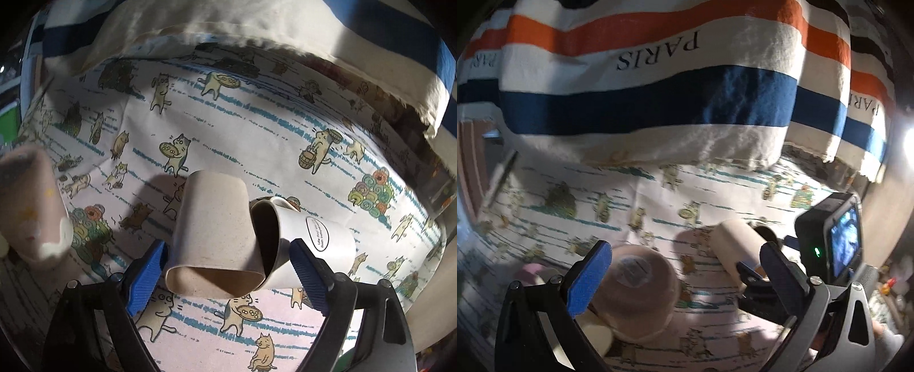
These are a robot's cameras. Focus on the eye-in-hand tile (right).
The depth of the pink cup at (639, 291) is 4.6 in.
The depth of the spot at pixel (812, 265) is 3.9 in.
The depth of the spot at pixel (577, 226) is 10.6 in.
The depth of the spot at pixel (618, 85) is 7.5 in.
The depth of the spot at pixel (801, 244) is 4.3 in.
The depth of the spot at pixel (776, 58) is 5.2 in.
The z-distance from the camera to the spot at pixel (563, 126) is 7.3 in.
